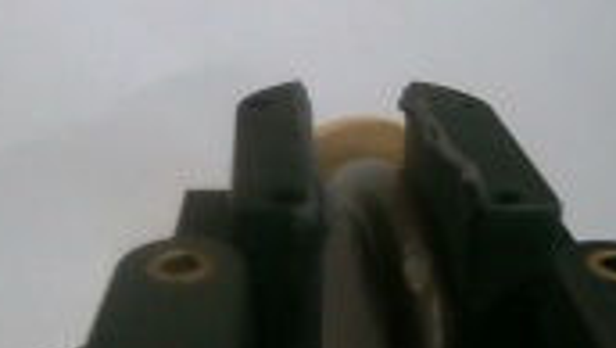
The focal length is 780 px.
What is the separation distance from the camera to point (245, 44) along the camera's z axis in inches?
12.62

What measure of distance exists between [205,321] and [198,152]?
0.720 ft

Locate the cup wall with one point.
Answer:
[370,317]

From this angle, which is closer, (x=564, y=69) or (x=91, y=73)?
(x=91, y=73)

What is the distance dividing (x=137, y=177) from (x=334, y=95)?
0.103 metres

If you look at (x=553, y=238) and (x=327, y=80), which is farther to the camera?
(x=327, y=80)

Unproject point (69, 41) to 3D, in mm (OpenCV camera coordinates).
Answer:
(-84, -47, 278)

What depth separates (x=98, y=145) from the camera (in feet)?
0.876

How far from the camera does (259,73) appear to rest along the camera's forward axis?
318mm

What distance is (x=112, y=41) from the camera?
28.7 centimetres

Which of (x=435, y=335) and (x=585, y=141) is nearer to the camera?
(x=435, y=335)

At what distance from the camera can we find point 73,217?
252 mm

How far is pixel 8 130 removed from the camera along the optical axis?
0.252 meters

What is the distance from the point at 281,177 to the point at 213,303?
0.90 inches

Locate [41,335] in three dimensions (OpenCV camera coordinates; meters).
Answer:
(-0.080, 0.049, 0.231)

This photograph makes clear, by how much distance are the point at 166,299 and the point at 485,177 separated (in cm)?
3.8

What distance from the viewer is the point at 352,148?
0.227 metres

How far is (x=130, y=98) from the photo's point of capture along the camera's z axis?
28.1cm
